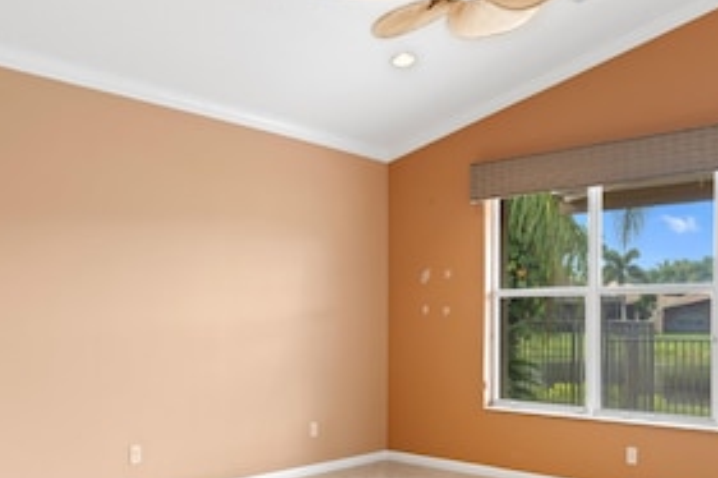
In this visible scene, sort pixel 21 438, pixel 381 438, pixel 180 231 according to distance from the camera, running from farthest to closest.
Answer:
pixel 381 438, pixel 180 231, pixel 21 438

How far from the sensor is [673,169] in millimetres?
4676

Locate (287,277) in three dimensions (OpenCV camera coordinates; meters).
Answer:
(-0.54, 0.32, 5.79)

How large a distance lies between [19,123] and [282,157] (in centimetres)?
190

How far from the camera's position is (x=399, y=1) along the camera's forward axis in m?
4.32

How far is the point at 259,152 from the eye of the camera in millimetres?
5700

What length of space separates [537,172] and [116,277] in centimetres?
306

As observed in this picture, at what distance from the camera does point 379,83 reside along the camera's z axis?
5380 mm

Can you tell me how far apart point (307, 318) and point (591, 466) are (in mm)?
2482

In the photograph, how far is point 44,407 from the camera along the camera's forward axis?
4.46 metres

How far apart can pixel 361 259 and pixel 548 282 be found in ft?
5.42

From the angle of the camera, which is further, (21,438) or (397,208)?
(397,208)

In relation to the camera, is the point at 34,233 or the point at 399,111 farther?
the point at 399,111

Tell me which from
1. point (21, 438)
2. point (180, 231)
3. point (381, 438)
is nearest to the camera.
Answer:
point (21, 438)

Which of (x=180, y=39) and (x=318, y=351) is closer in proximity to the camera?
(x=180, y=39)

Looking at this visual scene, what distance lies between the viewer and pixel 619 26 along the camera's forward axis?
16.2ft

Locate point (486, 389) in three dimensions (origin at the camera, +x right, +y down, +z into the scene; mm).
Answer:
(1044, 1228, 5702)

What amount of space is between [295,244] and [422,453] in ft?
6.85

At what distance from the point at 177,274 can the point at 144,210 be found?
479 mm

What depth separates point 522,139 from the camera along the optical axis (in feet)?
18.6

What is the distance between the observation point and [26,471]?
436 cm

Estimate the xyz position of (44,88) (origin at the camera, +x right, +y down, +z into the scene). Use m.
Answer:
(-1.85, -0.88, 4.67)

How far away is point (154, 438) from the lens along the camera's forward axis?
16.1ft
